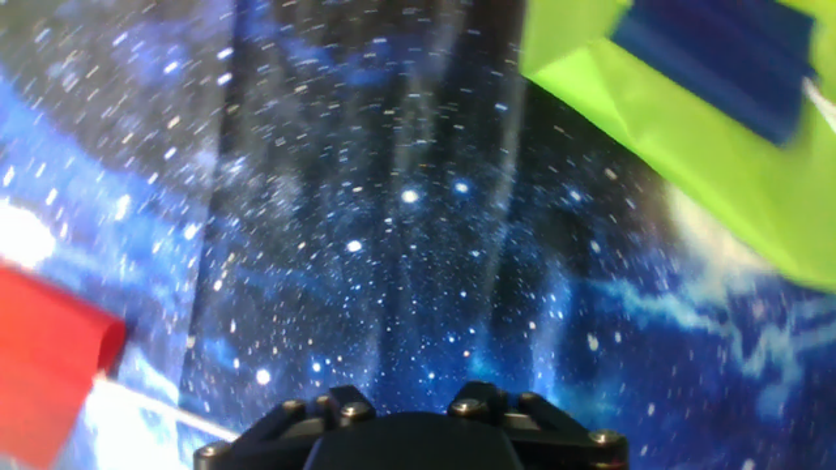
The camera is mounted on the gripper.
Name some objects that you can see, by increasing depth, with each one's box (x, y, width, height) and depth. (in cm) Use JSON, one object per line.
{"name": "green bag", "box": [520, 0, 316, 292], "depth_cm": 40.1}
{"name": "dark blue cloth", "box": [613, 0, 202, 145], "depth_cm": 40.9}
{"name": "red cloth", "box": [0, 265, 125, 204], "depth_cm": 42.6}

